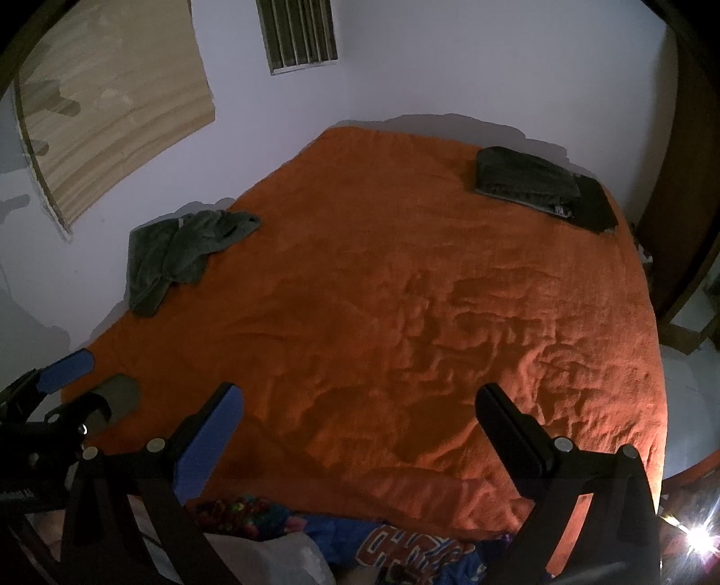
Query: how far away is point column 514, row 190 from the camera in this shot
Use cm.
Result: About 72.7 cm
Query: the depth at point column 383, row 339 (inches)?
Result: About 20.6 in
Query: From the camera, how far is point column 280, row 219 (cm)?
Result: About 81.2 cm
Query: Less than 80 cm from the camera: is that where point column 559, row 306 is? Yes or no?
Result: Yes
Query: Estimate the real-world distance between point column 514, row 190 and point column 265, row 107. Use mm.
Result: About 984 mm
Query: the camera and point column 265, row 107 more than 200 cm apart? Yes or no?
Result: No
